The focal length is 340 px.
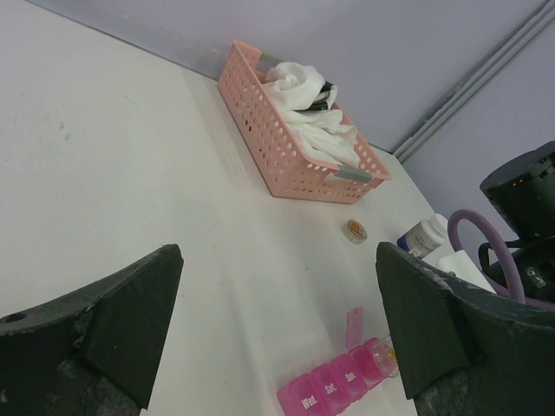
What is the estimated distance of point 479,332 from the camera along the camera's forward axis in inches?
2.83

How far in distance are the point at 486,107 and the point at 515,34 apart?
0.558 feet

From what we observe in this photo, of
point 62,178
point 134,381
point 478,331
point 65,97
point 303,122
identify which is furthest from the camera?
point 303,122

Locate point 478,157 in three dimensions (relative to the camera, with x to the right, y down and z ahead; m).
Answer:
(0.480, -0.123, 0.823)

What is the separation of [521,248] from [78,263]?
1.191ft

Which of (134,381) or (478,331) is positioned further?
(134,381)

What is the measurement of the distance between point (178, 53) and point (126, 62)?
0.388ft

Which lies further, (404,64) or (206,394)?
(404,64)

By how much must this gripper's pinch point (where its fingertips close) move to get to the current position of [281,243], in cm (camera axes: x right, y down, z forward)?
(0.1, 2.5, 27.1)

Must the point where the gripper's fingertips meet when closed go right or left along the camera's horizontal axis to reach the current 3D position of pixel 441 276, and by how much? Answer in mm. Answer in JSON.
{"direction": "right", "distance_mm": 52}

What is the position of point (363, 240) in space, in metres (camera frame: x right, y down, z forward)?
(0.124, 0.051, 0.519)

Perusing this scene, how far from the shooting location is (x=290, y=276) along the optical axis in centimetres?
38.9

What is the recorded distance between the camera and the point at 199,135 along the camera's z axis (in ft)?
1.54

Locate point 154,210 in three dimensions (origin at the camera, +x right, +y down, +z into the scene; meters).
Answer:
(-0.129, 0.003, 0.341)

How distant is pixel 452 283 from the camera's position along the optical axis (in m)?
0.10

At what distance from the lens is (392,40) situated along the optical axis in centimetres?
70.0

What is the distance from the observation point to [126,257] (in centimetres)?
28.9

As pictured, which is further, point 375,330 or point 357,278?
point 357,278

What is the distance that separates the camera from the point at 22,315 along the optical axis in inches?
3.03

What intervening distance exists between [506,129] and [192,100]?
0.71 meters

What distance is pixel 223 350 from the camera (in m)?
0.28

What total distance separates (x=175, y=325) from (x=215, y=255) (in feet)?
0.29

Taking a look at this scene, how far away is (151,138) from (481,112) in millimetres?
793

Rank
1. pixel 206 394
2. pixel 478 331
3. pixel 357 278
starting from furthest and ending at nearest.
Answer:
pixel 357 278
pixel 206 394
pixel 478 331

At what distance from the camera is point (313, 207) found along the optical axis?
51.7 centimetres

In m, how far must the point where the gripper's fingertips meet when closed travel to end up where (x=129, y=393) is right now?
0.07

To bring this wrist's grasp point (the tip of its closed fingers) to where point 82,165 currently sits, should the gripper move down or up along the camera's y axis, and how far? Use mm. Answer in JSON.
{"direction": "up", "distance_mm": 60}
